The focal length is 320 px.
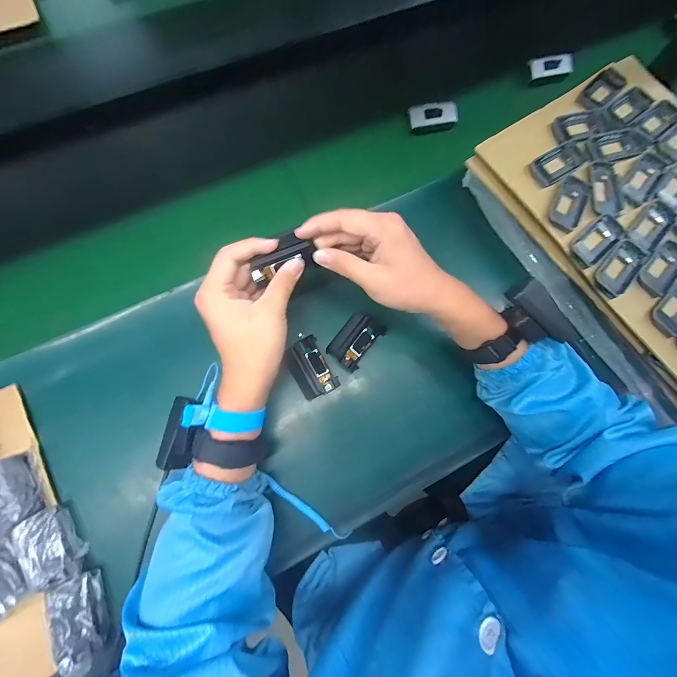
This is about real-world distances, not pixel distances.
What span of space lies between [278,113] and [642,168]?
0.85m

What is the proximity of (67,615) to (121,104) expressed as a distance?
0.83 metres

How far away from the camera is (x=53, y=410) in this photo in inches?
14.67

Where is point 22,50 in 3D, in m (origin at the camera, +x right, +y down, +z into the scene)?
(-0.565, -0.516, 0.571)

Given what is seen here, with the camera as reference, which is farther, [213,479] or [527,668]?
[213,479]

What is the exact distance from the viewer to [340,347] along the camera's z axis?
15.66 inches

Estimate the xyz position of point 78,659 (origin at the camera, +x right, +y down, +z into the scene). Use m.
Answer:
(-0.245, 0.302, 0.300)

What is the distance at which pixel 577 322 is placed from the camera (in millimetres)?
424

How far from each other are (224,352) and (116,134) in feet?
2.04

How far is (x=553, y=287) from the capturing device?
43.0 cm

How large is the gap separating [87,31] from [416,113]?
0.63 metres

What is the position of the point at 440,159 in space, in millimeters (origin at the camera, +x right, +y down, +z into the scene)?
(150, -262, 468)

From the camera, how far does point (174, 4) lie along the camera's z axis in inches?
24.64

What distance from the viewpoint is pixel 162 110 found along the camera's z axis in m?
0.69

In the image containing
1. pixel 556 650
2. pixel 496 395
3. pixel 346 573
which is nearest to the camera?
pixel 556 650

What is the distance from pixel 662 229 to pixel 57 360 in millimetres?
744

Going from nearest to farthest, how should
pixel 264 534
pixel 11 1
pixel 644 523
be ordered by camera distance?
pixel 644 523
pixel 264 534
pixel 11 1

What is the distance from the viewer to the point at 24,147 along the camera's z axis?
533mm

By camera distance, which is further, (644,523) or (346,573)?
(346,573)

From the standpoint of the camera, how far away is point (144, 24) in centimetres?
63.0

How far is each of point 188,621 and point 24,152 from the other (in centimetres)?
73.0

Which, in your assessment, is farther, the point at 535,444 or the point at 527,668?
the point at 535,444

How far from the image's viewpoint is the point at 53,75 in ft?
2.01
